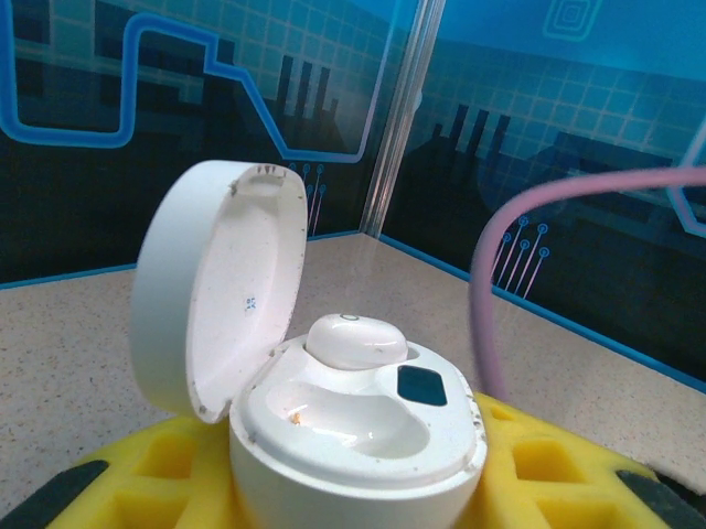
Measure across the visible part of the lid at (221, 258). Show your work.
Real size ≈ 3.5 cm
Endpoints: (186, 414), (243, 162)
Size in the image = √((243 - 186)² + (414 - 162)²) = 258 px
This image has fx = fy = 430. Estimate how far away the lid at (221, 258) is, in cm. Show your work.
Distance = focal length × real size / size in the image = 430 × 3.5 / 258 = 5.8 cm
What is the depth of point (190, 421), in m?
0.071
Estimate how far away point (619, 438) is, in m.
0.455
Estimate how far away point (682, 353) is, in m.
0.676
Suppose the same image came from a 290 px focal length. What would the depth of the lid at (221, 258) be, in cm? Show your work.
Distance = focal length × real size / size in the image = 290 × 3.5 / 258 = 3.9 cm
